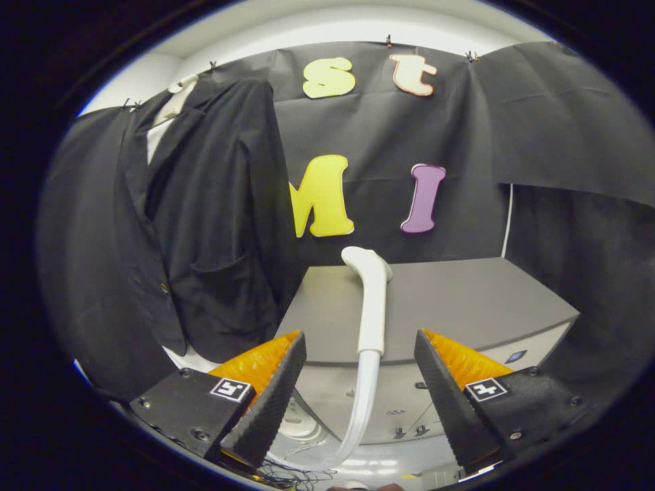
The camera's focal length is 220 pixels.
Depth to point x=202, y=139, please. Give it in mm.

The depth is 285 millimeters.

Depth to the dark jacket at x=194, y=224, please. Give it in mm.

The depth is 310 millimeters.

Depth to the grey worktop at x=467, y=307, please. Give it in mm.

The depth is 299 millimeters.

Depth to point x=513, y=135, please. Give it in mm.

The depth is 480 millimeters.

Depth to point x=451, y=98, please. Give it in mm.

The depth is 592 millimeters.

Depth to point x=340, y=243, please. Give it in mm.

The depth is 824 millimeters.

